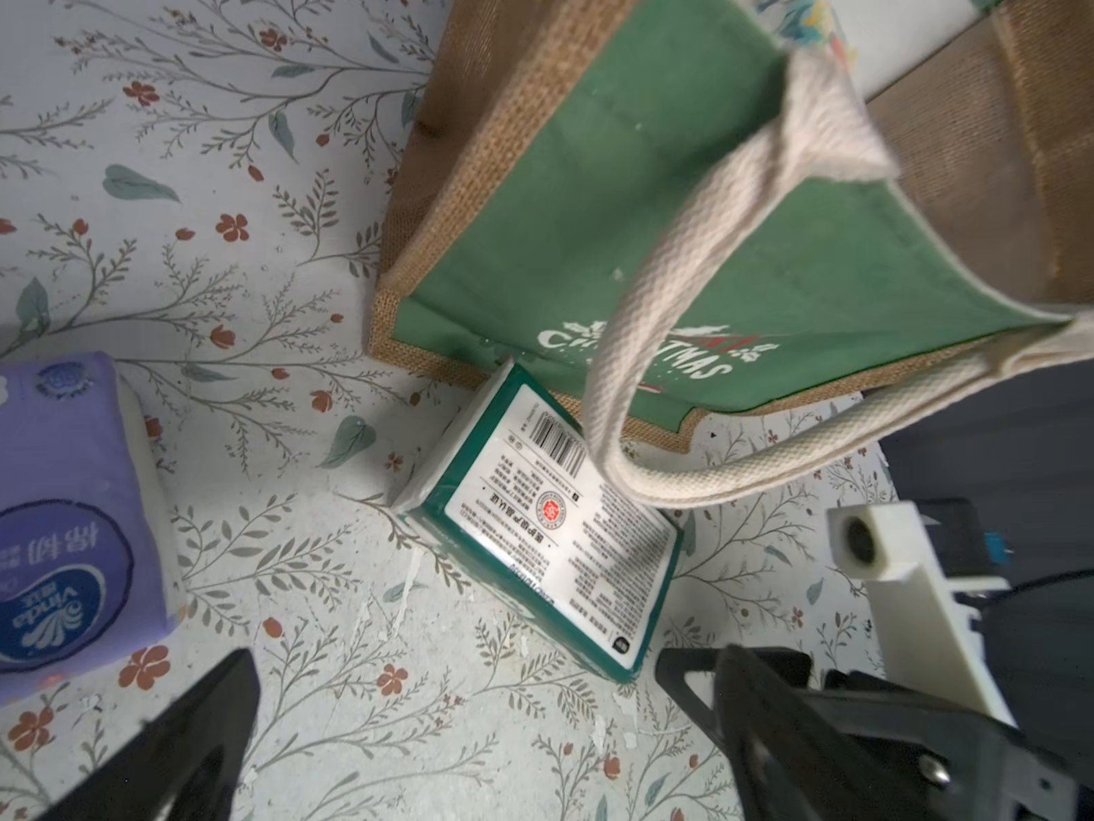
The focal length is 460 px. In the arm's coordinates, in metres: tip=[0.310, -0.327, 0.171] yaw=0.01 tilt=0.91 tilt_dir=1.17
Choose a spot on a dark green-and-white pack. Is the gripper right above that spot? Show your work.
Dark green-and-white pack: pixel (547, 527)
Spot straight below the gripper: (341, 623)
Error right in the picture ≈ 0.082 m
Error up in the picture ≈ 0.040 m
Picture right, in the arm's axes = (cos(yaw), sin(yaw)) = (cos(0.01), sin(0.01)) = (1.000, 0.010)
Picture up, in the arm's axes = (-sin(yaw), cos(yaw)) = (-0.010, 1.000)
Move = error right × picture right + error up × picture up = 0.082 × (1.000, 0.010) + 0.040 × (-0.010, 1.000) = (0.082, 0.041) m
Target = tip + move = (0.310, -0.327) + (0.082, 0.041) = (0.392, -0.286) m
Length of the move = √(0.082² + 0.041²) = 0.092 m
Lined up (within 0.02 m)? 0.092 ≥ 0.02, so no
